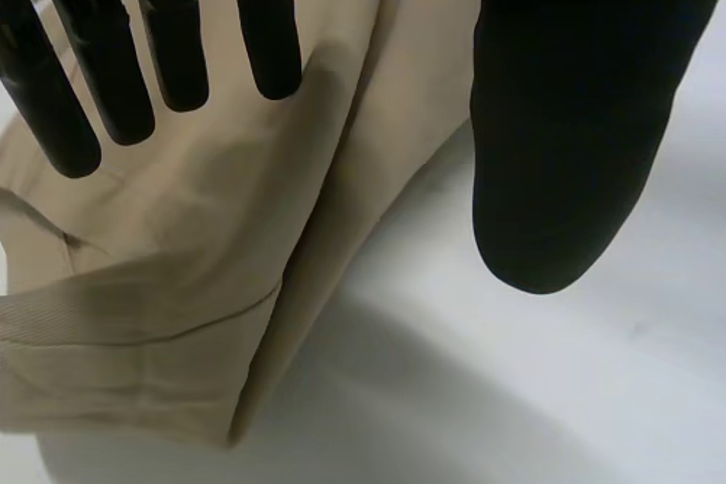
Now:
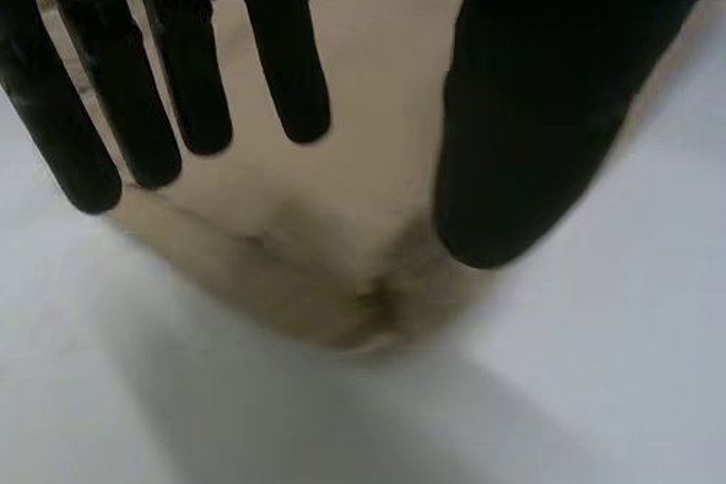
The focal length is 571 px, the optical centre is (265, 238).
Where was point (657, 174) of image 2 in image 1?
[464, 284]
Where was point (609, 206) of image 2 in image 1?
[417, 317]
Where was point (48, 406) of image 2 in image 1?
out of view
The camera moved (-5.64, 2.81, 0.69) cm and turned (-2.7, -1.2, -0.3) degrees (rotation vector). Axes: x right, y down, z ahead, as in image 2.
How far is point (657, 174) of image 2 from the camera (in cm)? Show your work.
Match in image 1: (464, 284)
Lens distortion: small
Without the rotation = (464, 284) rotated by (2.7, 1.2, 0.3) degrees = (477, 258)
Parallax in x = 477 - 657 = -180 px
Pixels from centre = 477 - 265 = 212 px
Depth = (focal length * move right - pixels from centre * move ahead) / parallax = (571 * (-5.64) - 212 * 0.69) / (-180) = (-3220.44 - 146.28) / (-180) = -3366.72 / (-180) = 18.7 cm
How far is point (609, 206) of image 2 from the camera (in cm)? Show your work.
Match in image 1: (417, 317)
Lens distortion: small
Without the rotation = (417, 317) rotated by (2.7, 1.2, 0.3) degrees = (429, 291)
Parallax in x = 429 - 609 = -180 px
Pixels from centre = 429 - 265 = 164 px
Depth = (focal length * move right - pixels from centre * move ahead) / parallax = (571 * (-5.64) - 164 * 0.69) / (-180) = (-3220.44 - 113.16) / (-180) = -3333.6 / (-180) = 18.5 cm
